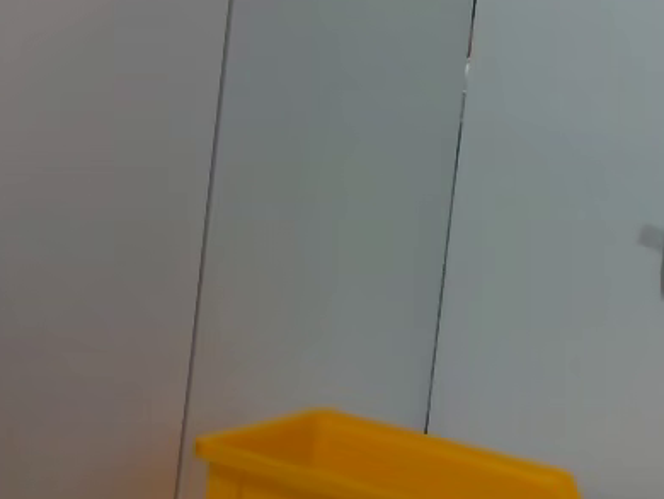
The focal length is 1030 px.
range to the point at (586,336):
100 cm
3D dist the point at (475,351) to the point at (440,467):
39 cm
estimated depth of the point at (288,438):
69 cm
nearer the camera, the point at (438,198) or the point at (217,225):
the point at (217,225)
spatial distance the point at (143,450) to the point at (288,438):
9 cm
